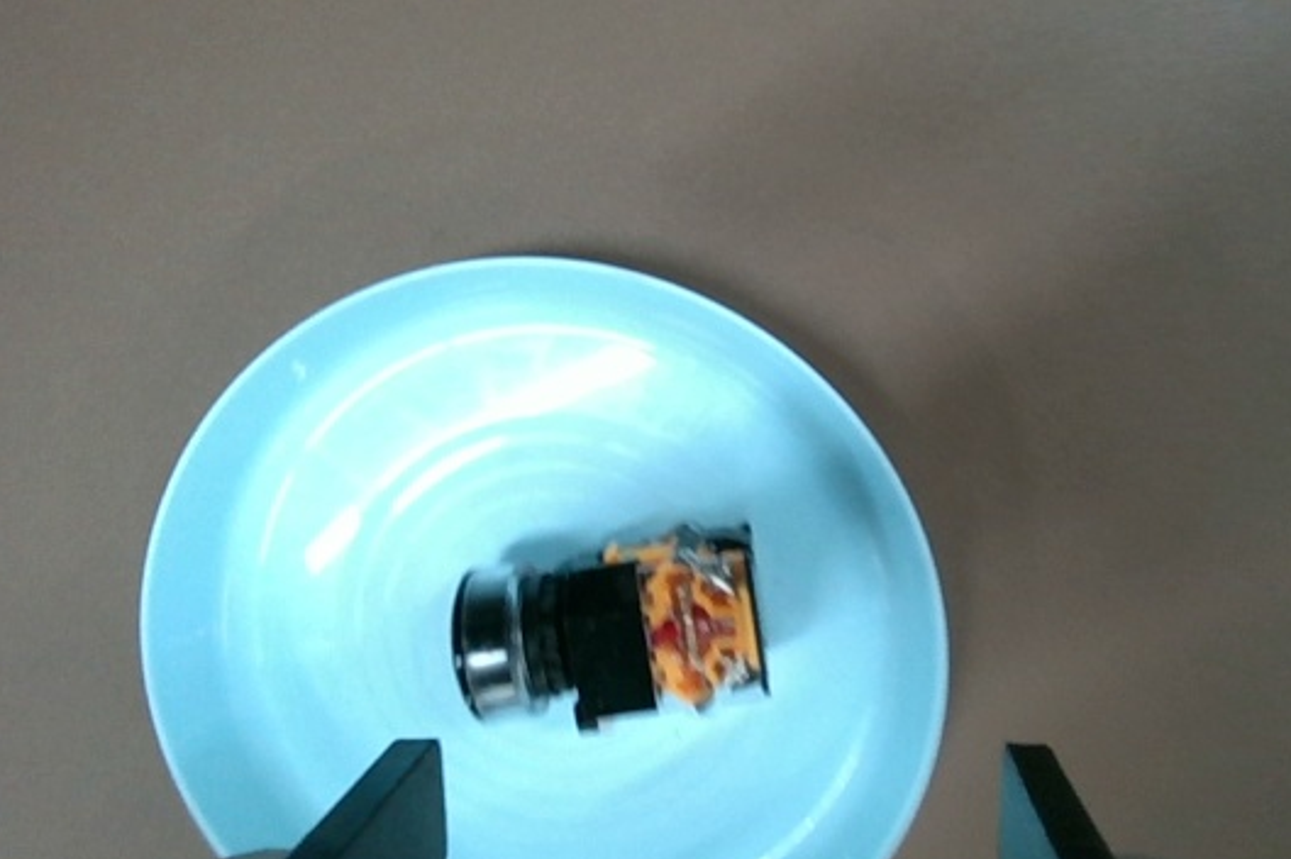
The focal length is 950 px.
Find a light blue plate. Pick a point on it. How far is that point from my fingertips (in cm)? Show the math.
Where the fingertips would meet: pixel (722, 795), depth ≈ 16.4 cm
Light blue plate: pixel (262, 477), depth ≈ 21.7 cm
Ahead = object depth − fingertip depth = 21.7 − 16.4 = 5.3 cm
Right of the fingertips ≈ -11.0 cm
Down from the fingertips ≈ -5.3 cm
Total distance = √(ahead² + right² + down²) = √(5.3² + (-11.0)² + (-5.3)²) = 13.3 cm
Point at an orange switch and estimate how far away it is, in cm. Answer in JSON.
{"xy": [628, 630], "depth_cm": 20.3}
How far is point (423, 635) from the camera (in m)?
0.229
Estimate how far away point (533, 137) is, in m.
0.215
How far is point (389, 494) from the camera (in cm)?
22.2
